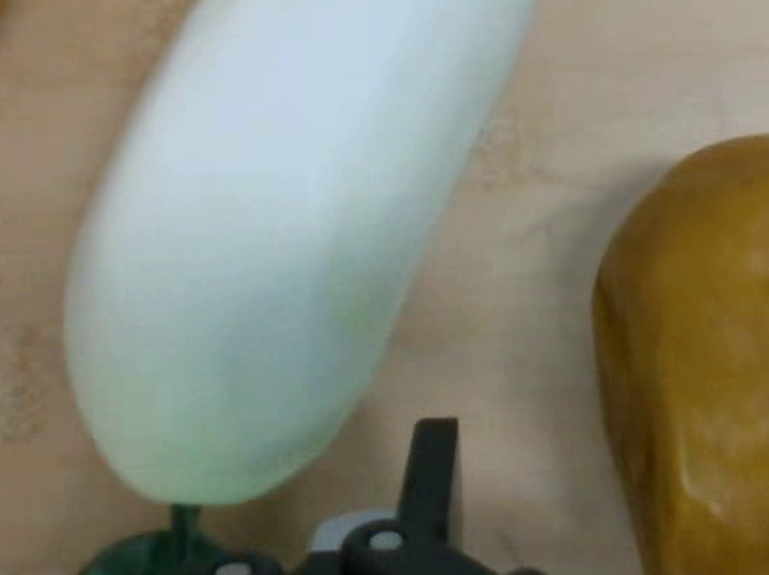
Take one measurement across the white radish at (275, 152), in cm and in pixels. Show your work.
Real size: about 5.4 cm
Edges: (147, 94), (437, 225)
Size in the image = sqrt((437 - 147)^2 + (225 - 94)^2) = 318 px
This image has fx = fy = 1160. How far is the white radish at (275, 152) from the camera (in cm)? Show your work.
Depth = focal length * real size / size in the image = 1160 * 5.4 / 318 = 19.7 cm
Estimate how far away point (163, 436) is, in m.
0.182
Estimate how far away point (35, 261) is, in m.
0.230
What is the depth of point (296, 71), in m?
0.190
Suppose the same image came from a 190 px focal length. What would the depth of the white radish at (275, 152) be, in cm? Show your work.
Depth = focal length * real size / size in the image = 190 * 5.4 / 318 = 3.2 cm
